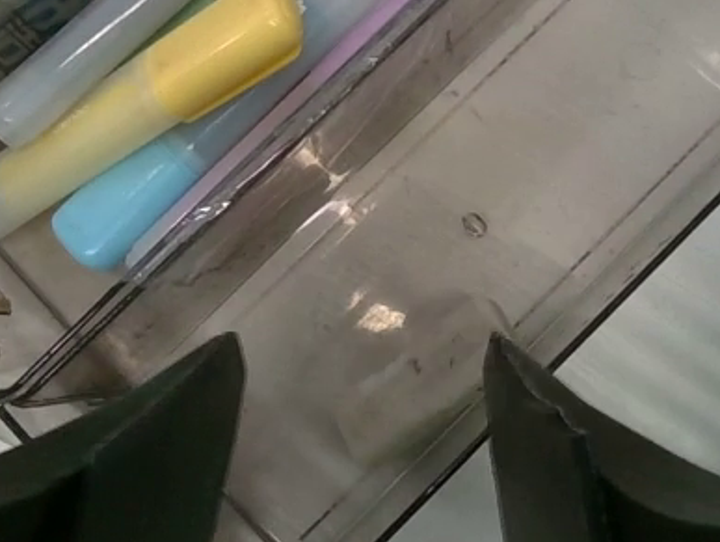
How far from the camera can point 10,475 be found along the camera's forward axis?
0.08 metres

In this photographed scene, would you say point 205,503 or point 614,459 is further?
point 205,503

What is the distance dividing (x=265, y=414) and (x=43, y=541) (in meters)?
0.15

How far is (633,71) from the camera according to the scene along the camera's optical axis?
0.710 ft

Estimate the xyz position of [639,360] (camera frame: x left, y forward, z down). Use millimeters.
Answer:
(-82, 210, 26)

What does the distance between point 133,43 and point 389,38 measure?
0.07 metres

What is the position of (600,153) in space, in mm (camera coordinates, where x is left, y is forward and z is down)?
(-72, 215, -35)

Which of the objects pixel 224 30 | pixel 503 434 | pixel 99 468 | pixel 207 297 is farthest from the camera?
pixel 207 297

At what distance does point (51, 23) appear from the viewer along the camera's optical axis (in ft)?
0.64

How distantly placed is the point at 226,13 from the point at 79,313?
0.327ft

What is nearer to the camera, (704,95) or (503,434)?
(503,434)

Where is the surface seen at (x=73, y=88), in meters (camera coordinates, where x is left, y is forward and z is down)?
(0.075, 0.196, -0.048)

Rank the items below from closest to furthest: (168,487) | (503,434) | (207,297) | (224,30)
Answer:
(168,487) → (503,434) → (224,30) → (207,297)

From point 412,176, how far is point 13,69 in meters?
0.11

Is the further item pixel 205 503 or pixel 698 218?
pixel 698 218

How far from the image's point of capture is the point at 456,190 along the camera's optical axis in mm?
217

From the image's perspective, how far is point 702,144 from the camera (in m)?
0.21

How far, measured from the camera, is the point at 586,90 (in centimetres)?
21.7

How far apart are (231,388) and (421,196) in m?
0.10

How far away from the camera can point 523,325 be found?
21.1 cm

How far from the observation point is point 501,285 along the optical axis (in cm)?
21.2

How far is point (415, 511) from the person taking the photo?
205 millimetres

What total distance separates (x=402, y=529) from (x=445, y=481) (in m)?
0.02
